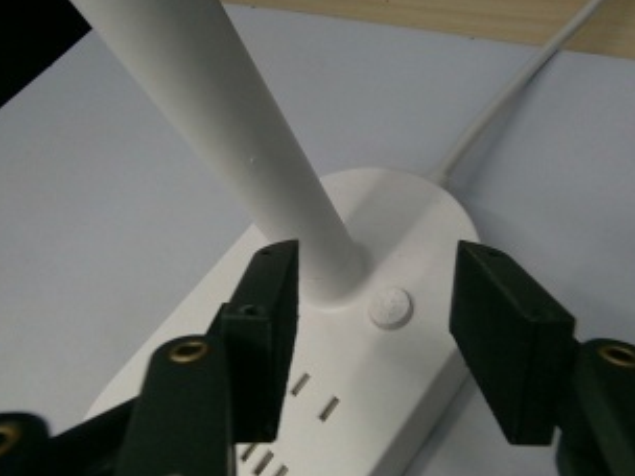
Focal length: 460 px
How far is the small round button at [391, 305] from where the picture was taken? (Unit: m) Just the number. 0.144
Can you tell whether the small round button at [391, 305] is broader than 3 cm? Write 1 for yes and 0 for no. 0
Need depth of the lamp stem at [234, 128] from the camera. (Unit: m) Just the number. 0.097
